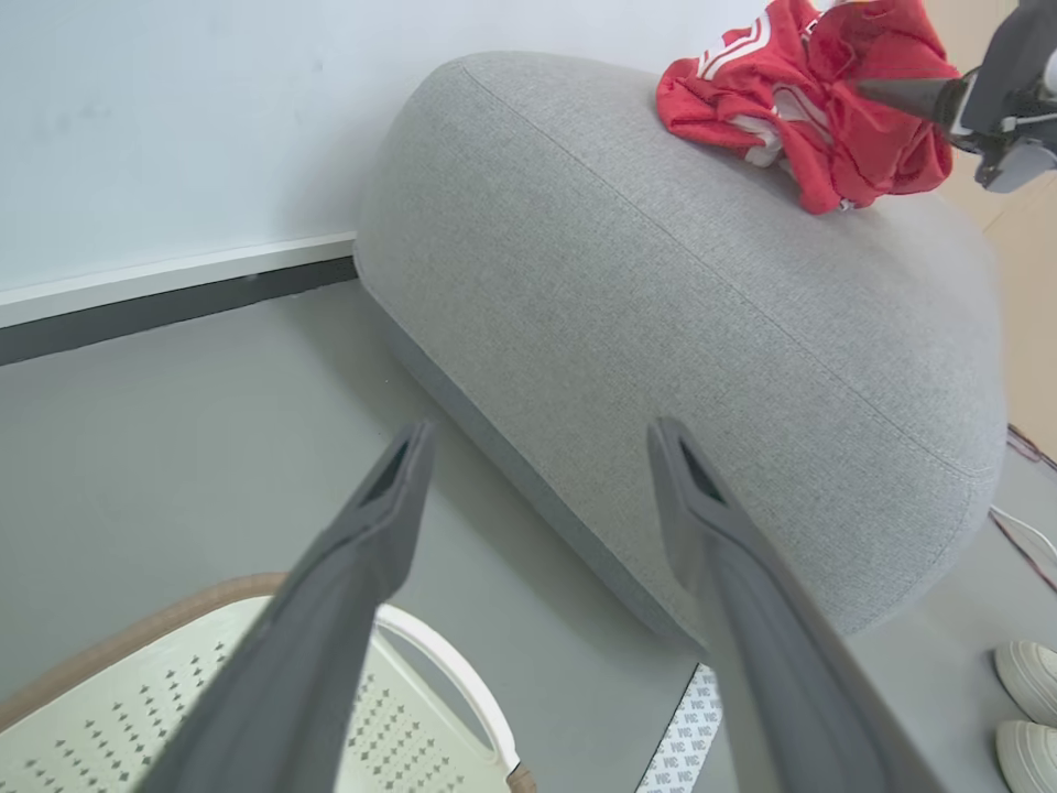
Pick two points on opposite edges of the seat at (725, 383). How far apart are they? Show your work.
Real size ≈ 51.4 cm
Edges: (356, 225), (991, 497)
Size in pixels = √((991 − 356)² + (497 − 225)²) = 691 px
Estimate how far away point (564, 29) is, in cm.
64.0
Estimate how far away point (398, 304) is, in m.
0.481
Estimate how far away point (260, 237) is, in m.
0.536
